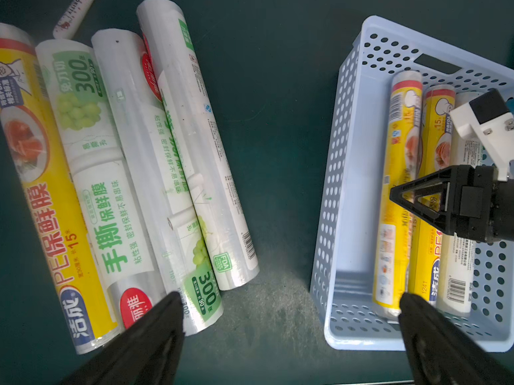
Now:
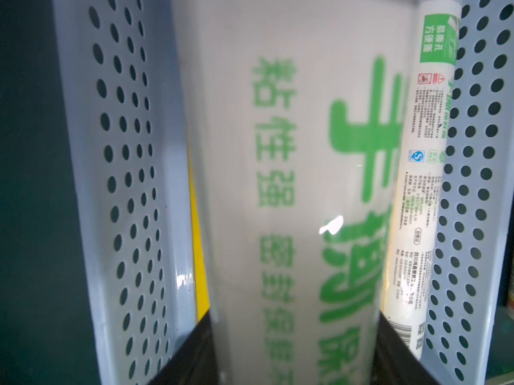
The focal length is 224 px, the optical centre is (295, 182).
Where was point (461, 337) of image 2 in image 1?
[498, 291]
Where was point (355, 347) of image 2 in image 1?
moved
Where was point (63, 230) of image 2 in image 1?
[270, 183]
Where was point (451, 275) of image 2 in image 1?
[488, 252]
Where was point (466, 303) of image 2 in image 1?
[499, 267]
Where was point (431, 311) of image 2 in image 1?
[474, 282]
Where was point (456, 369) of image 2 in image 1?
[496, 316]
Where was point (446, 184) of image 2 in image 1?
hidden
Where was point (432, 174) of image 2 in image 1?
hidden
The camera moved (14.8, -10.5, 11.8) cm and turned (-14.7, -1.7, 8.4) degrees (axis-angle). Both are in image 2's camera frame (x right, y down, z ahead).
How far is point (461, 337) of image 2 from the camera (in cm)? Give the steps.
Same point in image 1: (498, 291)
Lens distortion: small, but non-square pixels can throw off triangulation
Estimated depth ≈ 18.6 cm
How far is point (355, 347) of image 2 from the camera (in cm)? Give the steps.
Same point in image 1: it moved, so can't triangulate
Estimated depth ≈ 6.0 cm
